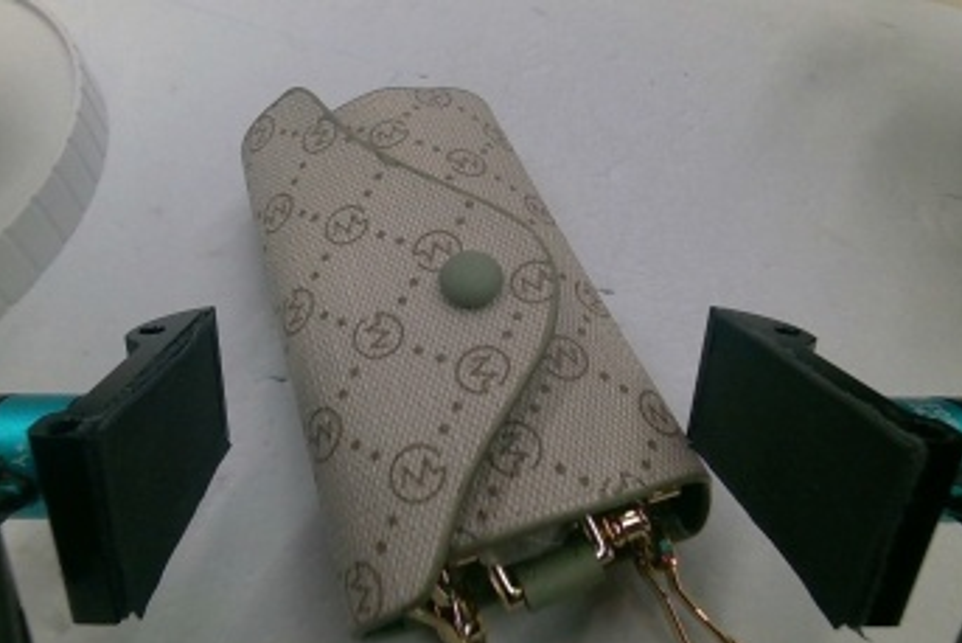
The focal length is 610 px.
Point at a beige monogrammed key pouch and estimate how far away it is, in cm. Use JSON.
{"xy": [492, 431], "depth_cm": 8.8}
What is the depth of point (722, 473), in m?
0.09
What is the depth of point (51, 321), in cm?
13.4
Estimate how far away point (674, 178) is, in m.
0.16
